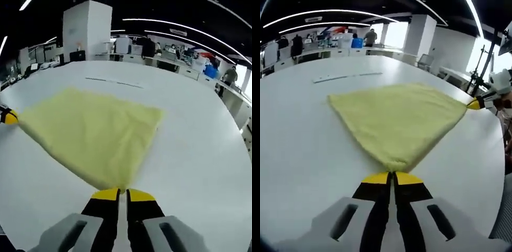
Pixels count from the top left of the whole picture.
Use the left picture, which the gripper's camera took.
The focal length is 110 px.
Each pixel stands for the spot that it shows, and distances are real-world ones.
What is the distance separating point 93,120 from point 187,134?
0.692ft

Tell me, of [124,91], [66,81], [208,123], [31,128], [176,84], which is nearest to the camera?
[31,128]

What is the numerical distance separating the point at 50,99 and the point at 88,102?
0.16m

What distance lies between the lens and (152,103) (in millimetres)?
317

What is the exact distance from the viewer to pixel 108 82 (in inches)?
17.36

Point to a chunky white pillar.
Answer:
(87,30)

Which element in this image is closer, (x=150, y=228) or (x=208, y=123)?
(x=150, y=228)

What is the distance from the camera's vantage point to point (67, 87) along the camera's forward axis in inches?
16.03

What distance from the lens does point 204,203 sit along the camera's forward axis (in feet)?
0.35

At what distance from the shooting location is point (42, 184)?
0.12 meters

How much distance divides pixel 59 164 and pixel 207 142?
1.009 feet

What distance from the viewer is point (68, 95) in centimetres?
33.2

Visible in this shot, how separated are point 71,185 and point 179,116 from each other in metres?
0.29

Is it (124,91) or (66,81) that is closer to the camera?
(124,91)

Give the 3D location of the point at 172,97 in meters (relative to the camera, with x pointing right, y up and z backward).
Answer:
(0.171, 0.105, -0.371)

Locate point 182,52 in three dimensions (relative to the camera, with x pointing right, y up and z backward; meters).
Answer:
(2.948, 3.890, -4.256)

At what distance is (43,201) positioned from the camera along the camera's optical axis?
3.80 inches

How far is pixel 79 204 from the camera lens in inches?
4.21
